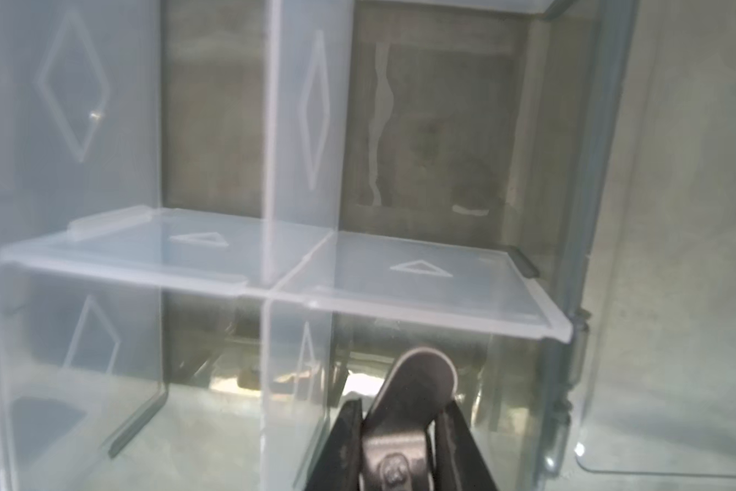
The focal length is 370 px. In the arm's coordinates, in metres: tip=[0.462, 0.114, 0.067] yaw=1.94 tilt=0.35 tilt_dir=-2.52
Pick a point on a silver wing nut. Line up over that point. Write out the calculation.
Silver wing nut: at (416, 381)
Going straight down, the gripper lands at: (396, 421)
Offset right in the picture: about 0.005 m
Offset up in the picture: about 0.013 m
Picture right, in the arm's axes = (cos(yaw), sin(yaw)) = (cos(1.94), sin(1.94)) = (-0.361, 0.933)
Picture up, in the arm's axes = (-sin(yaw), cos(yaw)) = (-0.933, -0.361)
Move = offset right * picture right + offset up * picture up = 0.005 * (-0.361, 0.933) + 0.013 * (-0.933, -0.361) = (-0.014, 0.000) m
Goal = tip + move = (0.462, 0.114) + (-0.014, 0.000) = (0.448, 0.114) m
Length of the move = sqrt((-0.014)^2 + 0.000^2) = 0.014 m
Lined up already (within 0.02 m)? 0.014 < 0.02, so yes
